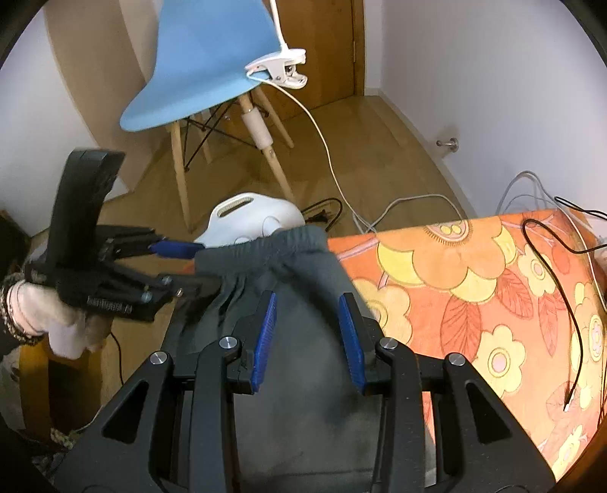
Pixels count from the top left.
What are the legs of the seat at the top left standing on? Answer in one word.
Floor
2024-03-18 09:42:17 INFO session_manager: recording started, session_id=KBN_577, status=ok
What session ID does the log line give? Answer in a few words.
Session ID KBN_577
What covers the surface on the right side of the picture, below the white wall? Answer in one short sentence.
It is an orange cloth with a floral pattern.
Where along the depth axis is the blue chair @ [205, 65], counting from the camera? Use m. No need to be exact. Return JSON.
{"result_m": 0.48}
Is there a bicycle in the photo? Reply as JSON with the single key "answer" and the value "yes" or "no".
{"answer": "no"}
